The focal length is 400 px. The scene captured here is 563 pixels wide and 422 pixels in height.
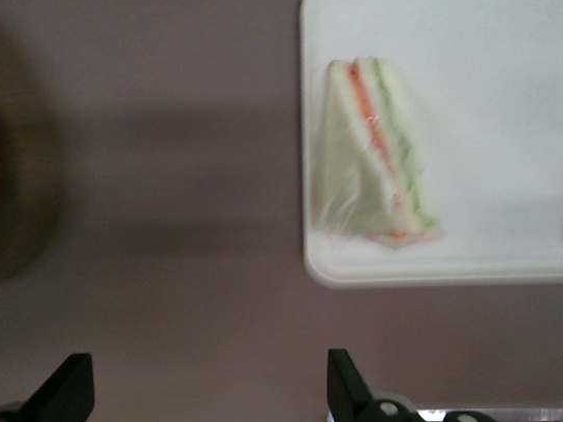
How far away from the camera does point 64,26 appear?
317 millimetres

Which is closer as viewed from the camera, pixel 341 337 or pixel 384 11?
pixel 384 11

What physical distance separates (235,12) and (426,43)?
0.502ft

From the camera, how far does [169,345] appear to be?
1.391ft

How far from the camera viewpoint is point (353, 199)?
362 millimetres

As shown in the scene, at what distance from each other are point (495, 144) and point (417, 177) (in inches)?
2.75

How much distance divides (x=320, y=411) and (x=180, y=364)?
169mm

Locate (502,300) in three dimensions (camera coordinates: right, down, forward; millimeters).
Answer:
(221, 90, 403)

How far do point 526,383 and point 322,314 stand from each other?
0.24m

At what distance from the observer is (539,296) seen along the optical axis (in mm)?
402

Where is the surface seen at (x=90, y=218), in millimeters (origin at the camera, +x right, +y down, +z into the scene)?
(-181, 7, 374)

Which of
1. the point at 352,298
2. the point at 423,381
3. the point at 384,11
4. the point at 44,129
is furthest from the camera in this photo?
the point at 423,381

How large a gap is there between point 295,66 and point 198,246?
0.19m

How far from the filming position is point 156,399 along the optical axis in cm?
45.1

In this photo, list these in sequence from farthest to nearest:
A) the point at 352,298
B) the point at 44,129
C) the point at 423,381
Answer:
the point at 423,381 → the point at 352,298 → the point at 44,129

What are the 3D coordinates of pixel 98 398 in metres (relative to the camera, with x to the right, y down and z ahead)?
(-0.212, 0.218, 0.451)

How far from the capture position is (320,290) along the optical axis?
0.40m

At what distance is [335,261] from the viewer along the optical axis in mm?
386

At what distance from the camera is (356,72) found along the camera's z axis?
327 mm

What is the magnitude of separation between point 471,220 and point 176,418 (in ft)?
1.28

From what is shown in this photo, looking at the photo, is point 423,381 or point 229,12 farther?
point 423,381

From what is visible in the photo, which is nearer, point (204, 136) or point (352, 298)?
point (204, 136)

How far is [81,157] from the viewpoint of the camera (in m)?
0.35
